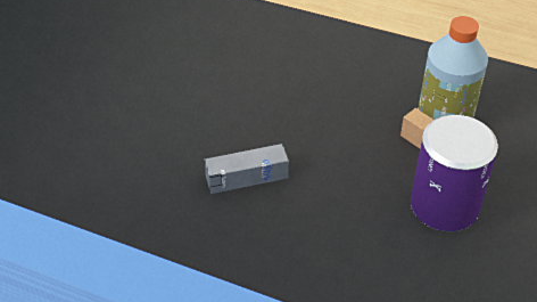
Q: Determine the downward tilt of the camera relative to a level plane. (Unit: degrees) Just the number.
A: 48
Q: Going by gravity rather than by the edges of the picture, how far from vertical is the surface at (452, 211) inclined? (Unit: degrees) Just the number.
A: 0
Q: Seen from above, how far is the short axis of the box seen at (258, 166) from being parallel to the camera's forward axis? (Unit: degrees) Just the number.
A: 15
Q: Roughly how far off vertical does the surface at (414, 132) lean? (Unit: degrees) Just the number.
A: 1
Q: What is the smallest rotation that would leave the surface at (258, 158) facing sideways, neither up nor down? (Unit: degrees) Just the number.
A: 90
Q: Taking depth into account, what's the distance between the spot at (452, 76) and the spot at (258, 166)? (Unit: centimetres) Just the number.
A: 23
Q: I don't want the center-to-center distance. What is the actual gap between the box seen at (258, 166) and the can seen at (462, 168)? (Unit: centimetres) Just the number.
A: 14
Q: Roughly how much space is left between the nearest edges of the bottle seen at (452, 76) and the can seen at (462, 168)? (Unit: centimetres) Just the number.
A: 7
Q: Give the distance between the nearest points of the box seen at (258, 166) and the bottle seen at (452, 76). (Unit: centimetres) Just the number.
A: 18
